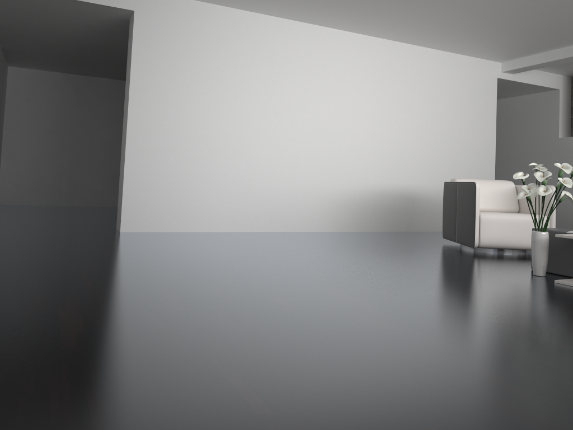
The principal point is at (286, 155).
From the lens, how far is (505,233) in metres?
4.50

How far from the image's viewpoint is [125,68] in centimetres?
784

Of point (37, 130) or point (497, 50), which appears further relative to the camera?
point (37, 130)

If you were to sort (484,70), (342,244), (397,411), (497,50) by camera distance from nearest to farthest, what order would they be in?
(397,411) → (342,244) → (497,50) → (484,70)

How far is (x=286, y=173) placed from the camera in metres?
5.76

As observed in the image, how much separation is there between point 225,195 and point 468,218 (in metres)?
2.51

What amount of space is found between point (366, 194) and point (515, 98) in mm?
4153

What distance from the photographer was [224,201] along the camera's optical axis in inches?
214

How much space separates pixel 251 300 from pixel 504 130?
7717mm

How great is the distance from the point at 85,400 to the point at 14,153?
7908 mm

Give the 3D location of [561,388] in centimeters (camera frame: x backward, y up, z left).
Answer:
(-147, -69, -82)

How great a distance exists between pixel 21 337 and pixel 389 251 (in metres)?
3.28

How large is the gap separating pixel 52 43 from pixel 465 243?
5618 mm

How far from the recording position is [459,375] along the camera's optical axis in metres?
1.54

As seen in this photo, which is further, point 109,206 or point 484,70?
point 109,206

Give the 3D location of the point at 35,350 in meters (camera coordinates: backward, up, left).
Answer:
(-1.59, -0.63, 0.81)

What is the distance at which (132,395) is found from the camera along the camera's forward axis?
1.29m

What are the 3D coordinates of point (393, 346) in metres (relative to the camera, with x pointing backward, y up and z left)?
(-1.79, -0.69, -0.39)

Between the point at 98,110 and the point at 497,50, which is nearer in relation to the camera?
the point at 497,50

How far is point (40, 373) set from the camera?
4.60 feet

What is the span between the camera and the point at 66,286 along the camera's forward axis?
8.18ft

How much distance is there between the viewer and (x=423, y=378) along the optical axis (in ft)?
4.92

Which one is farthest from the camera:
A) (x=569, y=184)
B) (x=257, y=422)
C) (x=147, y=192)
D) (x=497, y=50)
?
(x=497, y=50)
